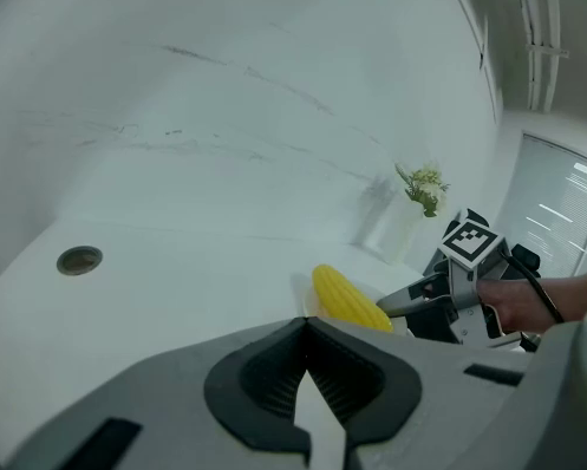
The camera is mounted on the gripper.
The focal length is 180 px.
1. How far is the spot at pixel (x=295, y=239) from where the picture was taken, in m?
0.477 metres
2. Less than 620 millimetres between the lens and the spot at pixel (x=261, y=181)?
Yep
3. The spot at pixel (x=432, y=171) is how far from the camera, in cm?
39.6 centimetres
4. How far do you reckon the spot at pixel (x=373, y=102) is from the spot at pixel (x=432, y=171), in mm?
250 millimetres
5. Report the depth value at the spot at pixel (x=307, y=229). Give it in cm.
48.2 centimetres
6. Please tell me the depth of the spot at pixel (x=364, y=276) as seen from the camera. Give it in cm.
40.0 centimetres
